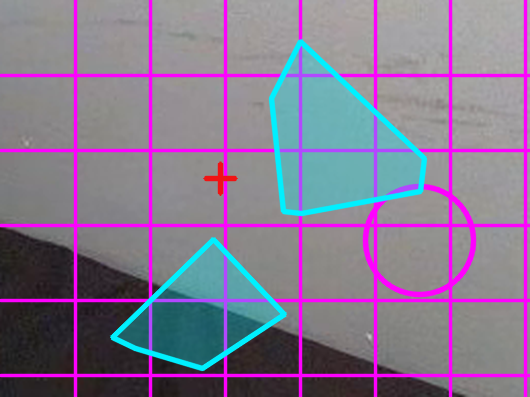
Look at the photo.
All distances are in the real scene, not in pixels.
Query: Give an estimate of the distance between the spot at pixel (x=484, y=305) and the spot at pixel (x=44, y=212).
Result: The distance is about 0.337 m.
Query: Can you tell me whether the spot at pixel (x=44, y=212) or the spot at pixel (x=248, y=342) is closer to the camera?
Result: That's the spot at pixel (x=248, y=342).
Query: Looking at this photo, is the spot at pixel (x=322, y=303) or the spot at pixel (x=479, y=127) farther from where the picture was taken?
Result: the spot at pixel (x=322, y=303)
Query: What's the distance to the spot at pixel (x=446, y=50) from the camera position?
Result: I'd estimate 0.412 m.
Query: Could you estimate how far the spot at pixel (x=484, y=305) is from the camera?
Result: Roughly 0.445 m.
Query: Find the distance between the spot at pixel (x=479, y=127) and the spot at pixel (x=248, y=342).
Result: Just about 0.186 m.
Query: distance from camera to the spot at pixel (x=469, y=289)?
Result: Close to 0.446 m.
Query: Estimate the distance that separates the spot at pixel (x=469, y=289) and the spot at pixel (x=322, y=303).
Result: It comes to 0.095 m.
